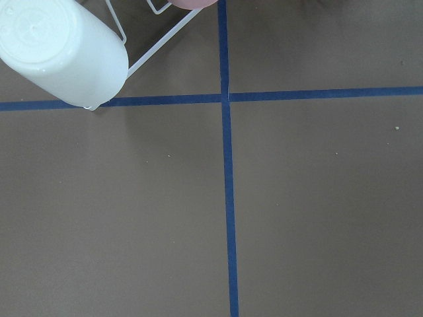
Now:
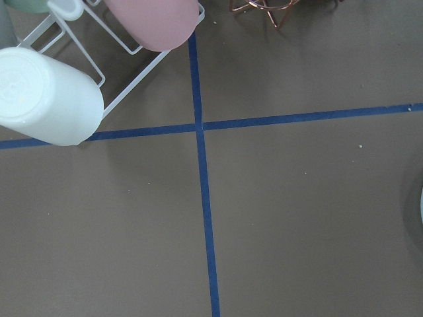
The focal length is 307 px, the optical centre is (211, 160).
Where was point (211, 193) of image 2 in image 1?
[234, 170]
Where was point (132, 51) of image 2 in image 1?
[157, 10]
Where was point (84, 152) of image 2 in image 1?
[100, 118]
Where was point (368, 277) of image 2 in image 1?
[394, 266]
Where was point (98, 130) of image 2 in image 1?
[118, 94]
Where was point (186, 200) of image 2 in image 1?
[207, 175]
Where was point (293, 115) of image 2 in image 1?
[326, 91]
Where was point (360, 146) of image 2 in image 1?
[396, 128]
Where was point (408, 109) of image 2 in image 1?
out of view
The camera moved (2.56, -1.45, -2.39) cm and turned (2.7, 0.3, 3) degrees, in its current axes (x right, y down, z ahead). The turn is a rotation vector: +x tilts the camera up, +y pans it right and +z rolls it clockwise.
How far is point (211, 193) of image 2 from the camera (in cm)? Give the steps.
In image 1: (234, 170)
Lens distortion: small
With the camera's turn undone = (234, 170) rotated by (-2.7, -0.3, -3) degrees = (233, 183)
Shift in x = 233 − 211 = 22 px
Pixels from centre = 233 − 211 = 22 px
Depth = (focal length × move right − pixels from centre × move ahead) / shift = (307 × 2.56 − 22 × (-2.39)) / 22 = (785.92 − (-52.58)) / 22 = 838.5 / 22 = 38.1 cm
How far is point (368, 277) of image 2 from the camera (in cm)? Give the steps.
In image 1: (394, 266)
Lens distortion: small
With the camera's turn undone = (394, 266) rotated by (-2.7, -0.3, -3) degrees = (401, 272)
Shift in x = 401 − 368 = 33 px
Pixels from centre = 401 − 211 = 190 px
Depth = (focal length × move right − pixels from centre × move ahead) / shift = (307 × 2.56 − 190 × (-2.39)) / 33 = (785.92 − (-454.1)) / 33 = 1240.02 / 33 = 37.6 cm
